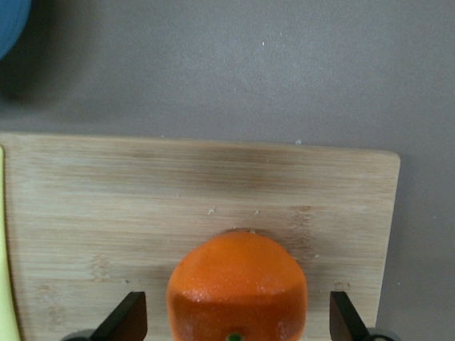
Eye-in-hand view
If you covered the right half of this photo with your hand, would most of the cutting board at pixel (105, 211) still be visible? yes
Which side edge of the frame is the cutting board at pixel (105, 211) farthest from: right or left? right
